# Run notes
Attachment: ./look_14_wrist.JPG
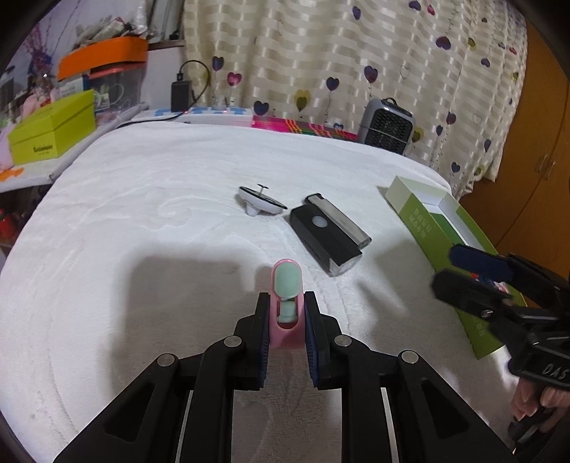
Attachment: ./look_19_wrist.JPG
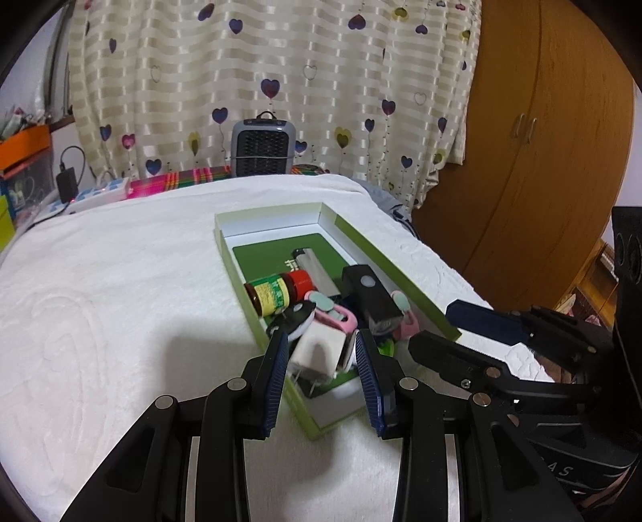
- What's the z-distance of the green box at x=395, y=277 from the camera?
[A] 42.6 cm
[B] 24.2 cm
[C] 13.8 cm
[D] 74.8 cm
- B
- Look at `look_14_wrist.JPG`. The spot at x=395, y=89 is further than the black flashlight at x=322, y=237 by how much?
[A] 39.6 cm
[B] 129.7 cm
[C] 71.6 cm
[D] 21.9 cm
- A
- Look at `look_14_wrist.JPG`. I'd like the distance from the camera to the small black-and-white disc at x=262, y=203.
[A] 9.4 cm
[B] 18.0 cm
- B
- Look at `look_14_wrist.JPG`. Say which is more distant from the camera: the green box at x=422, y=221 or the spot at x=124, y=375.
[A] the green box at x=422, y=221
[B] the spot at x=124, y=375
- A
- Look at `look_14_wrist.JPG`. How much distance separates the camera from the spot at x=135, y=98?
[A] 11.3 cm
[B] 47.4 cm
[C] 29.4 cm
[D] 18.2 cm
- B
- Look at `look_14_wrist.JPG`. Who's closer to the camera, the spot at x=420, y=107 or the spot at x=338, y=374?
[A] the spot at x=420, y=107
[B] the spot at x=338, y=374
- B
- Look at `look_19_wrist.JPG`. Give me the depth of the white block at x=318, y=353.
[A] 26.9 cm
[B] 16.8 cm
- B
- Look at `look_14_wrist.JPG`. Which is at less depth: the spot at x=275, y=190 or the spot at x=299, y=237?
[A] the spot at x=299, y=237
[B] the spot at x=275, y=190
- A
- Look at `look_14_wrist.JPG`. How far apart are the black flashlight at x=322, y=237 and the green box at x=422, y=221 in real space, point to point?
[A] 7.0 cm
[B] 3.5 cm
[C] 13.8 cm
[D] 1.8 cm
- C
